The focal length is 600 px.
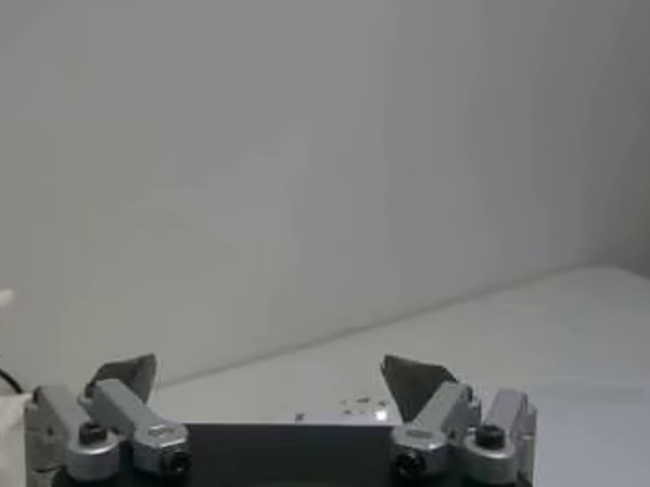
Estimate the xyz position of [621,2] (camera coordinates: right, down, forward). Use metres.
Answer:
(0.282, -0.232, 0.611)

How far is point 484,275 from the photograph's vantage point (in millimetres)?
655

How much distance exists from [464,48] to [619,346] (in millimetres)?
305

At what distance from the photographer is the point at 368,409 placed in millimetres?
487

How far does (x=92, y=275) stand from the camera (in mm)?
616

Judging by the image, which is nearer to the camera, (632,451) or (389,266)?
(632,451)

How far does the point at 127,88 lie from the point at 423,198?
32.3 cm

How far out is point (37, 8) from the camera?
56.7cm

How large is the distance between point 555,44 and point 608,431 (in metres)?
0.382

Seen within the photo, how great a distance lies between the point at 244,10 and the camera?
0.579m

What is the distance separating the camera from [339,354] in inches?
23.88

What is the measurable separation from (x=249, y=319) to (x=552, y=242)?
32.3 centimetres

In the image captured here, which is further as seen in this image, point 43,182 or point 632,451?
point 43,182

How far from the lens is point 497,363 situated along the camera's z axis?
51.3 centimetres

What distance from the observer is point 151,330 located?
63.2 centimetres

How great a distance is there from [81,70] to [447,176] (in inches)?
15.31

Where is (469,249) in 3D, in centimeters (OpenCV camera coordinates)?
(14.7, 0.6, 64.7)

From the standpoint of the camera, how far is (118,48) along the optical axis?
1.898 feet

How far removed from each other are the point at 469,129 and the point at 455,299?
0.581 ft

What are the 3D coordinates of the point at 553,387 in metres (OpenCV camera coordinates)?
(0.160, 0.102, 0.455)
